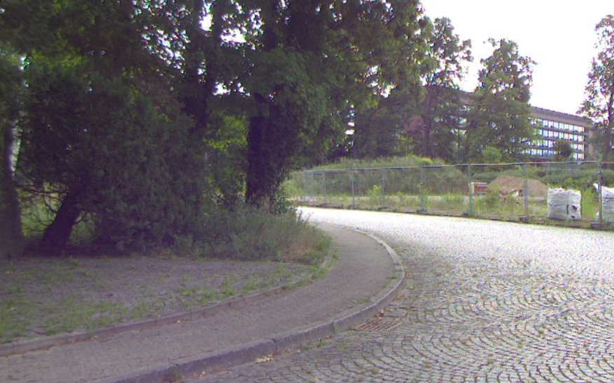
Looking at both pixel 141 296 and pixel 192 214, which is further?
pixel 192 214

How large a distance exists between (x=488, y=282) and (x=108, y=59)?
8.44 m

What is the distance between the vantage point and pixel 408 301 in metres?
9.10

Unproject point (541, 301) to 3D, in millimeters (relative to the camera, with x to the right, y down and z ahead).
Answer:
(2956, 1338, 8523)

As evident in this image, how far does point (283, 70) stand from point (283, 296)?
7.35 meters

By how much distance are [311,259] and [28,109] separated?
5.57 meters

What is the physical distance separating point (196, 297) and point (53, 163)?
568 cm

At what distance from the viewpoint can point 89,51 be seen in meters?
14.3

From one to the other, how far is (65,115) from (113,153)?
101 centimetres

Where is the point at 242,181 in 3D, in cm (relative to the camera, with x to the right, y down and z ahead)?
(-192, -27, 2070)

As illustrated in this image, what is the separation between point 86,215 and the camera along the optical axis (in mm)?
12305

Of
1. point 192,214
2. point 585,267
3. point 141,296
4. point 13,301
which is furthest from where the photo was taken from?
point 192,214

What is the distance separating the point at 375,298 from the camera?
8.96 metres

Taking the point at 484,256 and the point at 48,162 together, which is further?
the point at 484,256

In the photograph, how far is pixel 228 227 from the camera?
1313cm

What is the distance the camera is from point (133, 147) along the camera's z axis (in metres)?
12.1

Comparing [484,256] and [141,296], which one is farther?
[484,256]

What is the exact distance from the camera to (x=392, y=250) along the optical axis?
46.9ft

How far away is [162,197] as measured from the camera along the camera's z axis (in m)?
13.1

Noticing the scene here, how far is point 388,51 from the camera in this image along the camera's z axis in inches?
737

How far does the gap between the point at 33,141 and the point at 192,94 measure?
7207 mm

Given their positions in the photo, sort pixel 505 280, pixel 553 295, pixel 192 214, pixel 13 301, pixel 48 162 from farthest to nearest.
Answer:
1. pixel 192 214
2. pixel 48 162
3. pixel 505 280
4. pixel 553 295
5. pixel 13 301

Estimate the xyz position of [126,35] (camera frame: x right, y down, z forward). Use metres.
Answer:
(-3.21, -2.67, 12.43)
